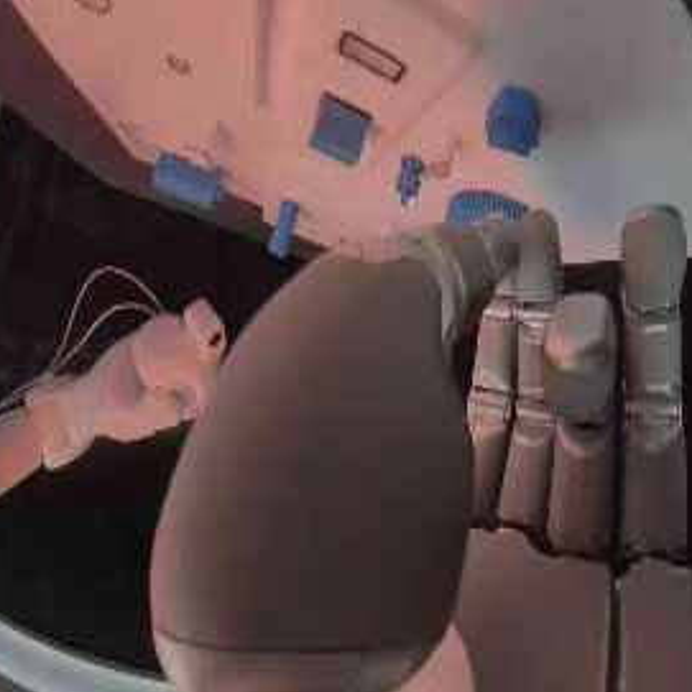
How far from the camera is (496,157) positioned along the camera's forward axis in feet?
0.456

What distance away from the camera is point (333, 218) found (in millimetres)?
285

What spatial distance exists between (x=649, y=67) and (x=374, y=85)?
0.096m

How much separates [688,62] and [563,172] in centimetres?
7.5

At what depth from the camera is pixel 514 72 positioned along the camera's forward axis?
9.3cm

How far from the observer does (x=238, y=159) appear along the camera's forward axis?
24.4cm

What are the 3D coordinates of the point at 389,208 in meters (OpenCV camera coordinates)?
(0.029, -0.078, 0.238)

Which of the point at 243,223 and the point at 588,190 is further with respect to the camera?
the point at 243,223

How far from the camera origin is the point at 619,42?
62mm

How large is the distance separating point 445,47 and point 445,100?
0.114 feet

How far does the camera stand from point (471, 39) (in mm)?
86

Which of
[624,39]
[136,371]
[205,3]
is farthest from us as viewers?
[136,371]

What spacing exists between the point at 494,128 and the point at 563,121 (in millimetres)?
28

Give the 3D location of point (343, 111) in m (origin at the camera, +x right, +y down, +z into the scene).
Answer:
(-0.004, -0.078, 0.133)

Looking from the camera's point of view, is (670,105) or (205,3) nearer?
(670,105)

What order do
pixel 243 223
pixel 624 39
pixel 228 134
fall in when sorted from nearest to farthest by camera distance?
pixel 624 39 → pixel 228 134 → pixel 243 223

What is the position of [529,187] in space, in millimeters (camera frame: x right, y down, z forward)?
(89, -64, 149)

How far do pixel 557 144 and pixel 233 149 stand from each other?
0.682 ft

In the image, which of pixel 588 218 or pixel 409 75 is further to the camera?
pixel 588 218

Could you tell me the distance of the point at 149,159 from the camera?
318 mm

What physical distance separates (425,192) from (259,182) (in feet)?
0.486

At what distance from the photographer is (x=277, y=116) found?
170 millimetres

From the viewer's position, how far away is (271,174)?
25.2 centimetres
